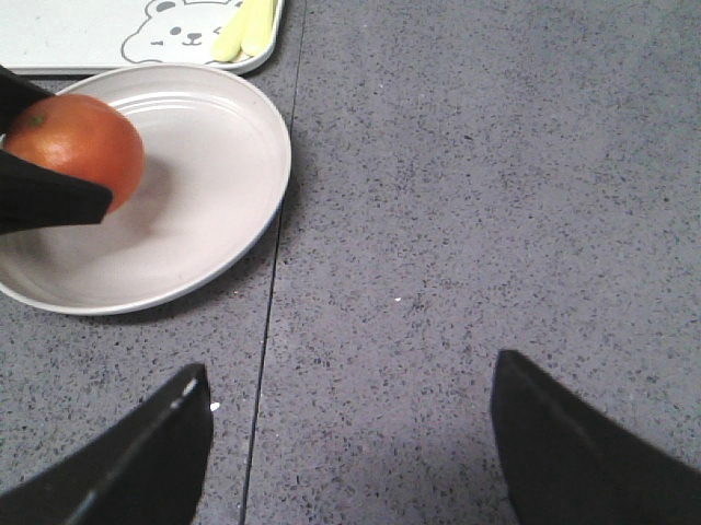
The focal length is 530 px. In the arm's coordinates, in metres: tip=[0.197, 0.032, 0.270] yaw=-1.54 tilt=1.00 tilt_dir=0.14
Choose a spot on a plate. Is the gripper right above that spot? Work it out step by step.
Plate: at (210, 191)
Going straight down, the gripper lands at: (417, 520)
Gap right in the image ≈ -0.114 m
Gap up in the image ≈ 0.198 m
Image right, in the arm's axes = (cos(yaw), sin(yaw)) = (cos(-1.54), sin(-1.54)) = (0.031, -1.000)
Image up, in the arm's axes = (-sin(yaw), cos(yaw)) = (1.000, 0.031)
Move = gap right · image right + gap up · image up = -0.114 · (0.031, -1.000) + 0.198 · (1.000, 0.031) = (0.194, 0.120) m
New position = tip + move = (0.197, 0.032) + (0.194, 0.120) = (0.391, 0.152) m
Distance to move = √(0.194² + 0.120²) = 0.228 m
Lined up (within 0.02 m)? 0.228 ≥ 0.02, so no
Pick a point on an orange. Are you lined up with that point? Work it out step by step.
Orange: at (73, 136)
Going straight down, the gripper lands at: (417, 520)
Gap right in the image ≈ -0.155 m
Gap up in the image ≈ 0.177 m
Image right, in the arm's axes = (cos(yaw), sin(yaw)) = (cos(-1.54), sin(-1.54)) = (0.031, -1.000)
Image up, in the arm's axes = (-sin(yaw), cos(yaw)) = (1.000, 0.031)
Move = gap right · image right + gap up · image up = -0.155 · (0.031, -1.000) + 0.177 · (1.000, 0.031) = (0.172, 0.160) m
New position = tip + move = (0.197, 0.032) + (0.172, 0.160) = (0.369, 0.192) m
Distance to move = √(0.172² + 0.160²) = 0.235 m
Lined up (within 0.02 m)? 0.235 ≥ 0.02, so no
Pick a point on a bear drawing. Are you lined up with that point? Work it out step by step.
Bear drawing: at (179, 32)
Going straight down, the gripper lands at: (417, 520)
Gap right in the image ≈ -0.161 m
Gap up in the image ≈ 0.378 m
Image right, in the arm's axes = (cos(yaw), sin(yaw)) = (cos(-1.54), sin(-1.54)) = (0.031, -1.000)
Image up, in the arm's axes = (-sin(yaw), cos(yaw)) = (1.000, 0.031)
Move = gap right · image right + gap up · image up = -0.161 · (0.031, -1.000) + 0.378 · (1.000, 0.031) = (0.373, 0.173) m
New position = tip + move = (0.197, 0.032) + (0.373, 0.173) = (0.570, 0.205) m
Distance to move = √(0.373² + 0.173²) = 0.411 m
Lined up (within 0.02 m)? 0.411 ≥ 0.02, so no
